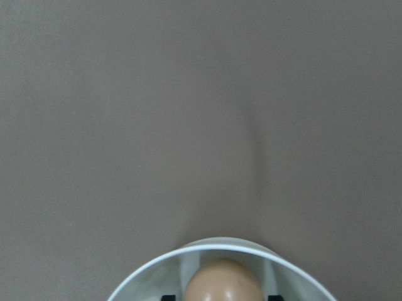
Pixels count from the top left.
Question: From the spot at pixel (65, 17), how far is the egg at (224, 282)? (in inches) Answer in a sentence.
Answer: The estimated distance from the egg at (224, 282) to the spot at pixel (65, 17) is 6.8 inches.

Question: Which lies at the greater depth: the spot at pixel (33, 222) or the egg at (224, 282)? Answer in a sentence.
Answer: For the spot at pixel (33, 222) versus the egg at (224, 282), the deeper object is the spot at pixel (33, 222).

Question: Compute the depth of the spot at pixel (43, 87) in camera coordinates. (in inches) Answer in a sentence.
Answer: The distance between the lens and the spot at pixel (43, 87) is 7.0 inches.

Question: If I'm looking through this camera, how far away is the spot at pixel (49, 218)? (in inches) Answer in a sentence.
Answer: From the viewpoint of this photo, the spot at pixel (49, 218) is 7.1 inches away.

